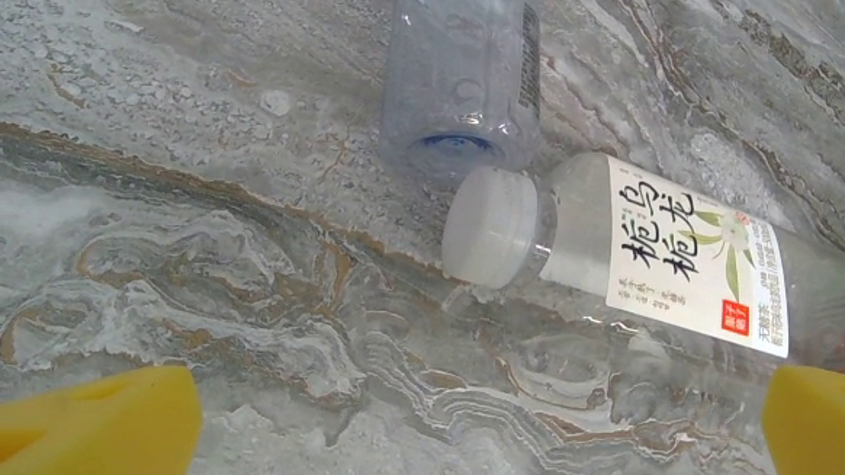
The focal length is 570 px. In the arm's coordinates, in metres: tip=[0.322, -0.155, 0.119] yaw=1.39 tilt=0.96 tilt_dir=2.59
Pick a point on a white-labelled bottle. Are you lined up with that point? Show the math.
White-labelled bottle: pixel (683, 257)
Where the gripper would land if lowered straight down: (329, 418)
Error right in the picture ≈ 0.105 m
Error up in the picture ≈ 0.052 m
Picture right, in the arm's axes = (cos(yaw), sin(yaw)) = (cos(1.39), sin(1.39)) = (0.180, 0.984)
Picture up, in the arm's axes = (-sin(yaw), cos(yaw)) = (-0.984, 0.180)
Move = error right * picture right + error up * picture up = 0.105 * (0.180, 0.984) + 0.052 * (-0.984, 0.180) = (-0.032, 0.113) m
Goal = tip + move = (0.322, -0.155) + (-0.032, 0.113) = (0.290, -0.042) m
Distance to move = sqrt((-0.032)^2 + 0.113^2) = 0.117 m
Lined up (within 0.02 m)? 0.117 >= 0.02, so no
